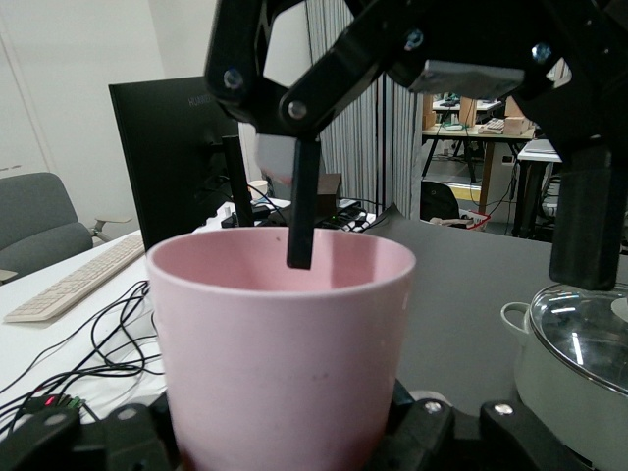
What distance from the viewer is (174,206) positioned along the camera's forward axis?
0.781 m

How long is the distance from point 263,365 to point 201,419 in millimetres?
32

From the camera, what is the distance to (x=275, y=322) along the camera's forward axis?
9.7 centimetres

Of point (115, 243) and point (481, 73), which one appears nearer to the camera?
point (481, 73)

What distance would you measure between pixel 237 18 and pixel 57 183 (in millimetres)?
1941

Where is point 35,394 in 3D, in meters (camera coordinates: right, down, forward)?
(-0.475, 0.262, 0.637)

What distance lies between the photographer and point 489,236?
104.4 cm

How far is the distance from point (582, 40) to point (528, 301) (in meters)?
0.723

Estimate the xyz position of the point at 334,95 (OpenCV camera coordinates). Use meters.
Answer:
(0.006, -0.054, 0.142)

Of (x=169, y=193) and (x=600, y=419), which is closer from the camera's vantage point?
(x=600, y=419)

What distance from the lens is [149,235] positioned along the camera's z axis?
71.1 cm

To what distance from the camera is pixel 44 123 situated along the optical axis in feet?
6.349

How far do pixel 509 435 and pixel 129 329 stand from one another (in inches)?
32.16

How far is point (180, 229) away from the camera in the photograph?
809mm

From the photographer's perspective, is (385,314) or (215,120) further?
(215,120)

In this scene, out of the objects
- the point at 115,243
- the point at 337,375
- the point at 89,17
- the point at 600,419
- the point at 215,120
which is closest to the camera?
the point at 337,375

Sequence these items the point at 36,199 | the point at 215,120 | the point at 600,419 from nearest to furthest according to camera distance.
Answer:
the point at 600,419 → the point at 215,120 → the point at 36,199

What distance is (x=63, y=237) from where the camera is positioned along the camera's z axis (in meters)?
1.705

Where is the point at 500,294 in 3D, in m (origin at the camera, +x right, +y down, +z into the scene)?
(0.385, 0.116, 0.792)

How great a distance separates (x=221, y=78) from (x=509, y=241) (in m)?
1.028

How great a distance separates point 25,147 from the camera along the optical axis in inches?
74.32

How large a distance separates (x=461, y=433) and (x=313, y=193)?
102 mm

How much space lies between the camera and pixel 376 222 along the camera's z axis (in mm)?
1165
